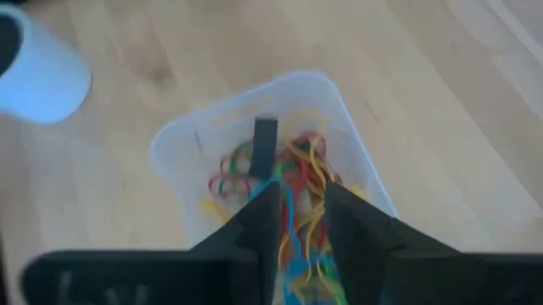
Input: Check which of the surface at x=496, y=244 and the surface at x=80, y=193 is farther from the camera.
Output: the surface at x=80, y=193
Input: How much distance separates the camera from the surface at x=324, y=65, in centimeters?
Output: ~27.5 cm
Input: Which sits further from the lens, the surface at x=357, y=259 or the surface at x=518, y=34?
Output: the surface at x=518, y=34
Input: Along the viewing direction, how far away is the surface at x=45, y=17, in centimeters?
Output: ~33.3 cm
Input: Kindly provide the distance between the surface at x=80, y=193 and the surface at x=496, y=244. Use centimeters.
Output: ~37.6 cm
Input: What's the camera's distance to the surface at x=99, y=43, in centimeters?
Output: ~31.4 cm
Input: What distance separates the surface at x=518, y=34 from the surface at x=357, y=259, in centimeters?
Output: ~31.6 cm
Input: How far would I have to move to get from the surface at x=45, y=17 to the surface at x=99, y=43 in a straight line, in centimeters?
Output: ~8.9 cm
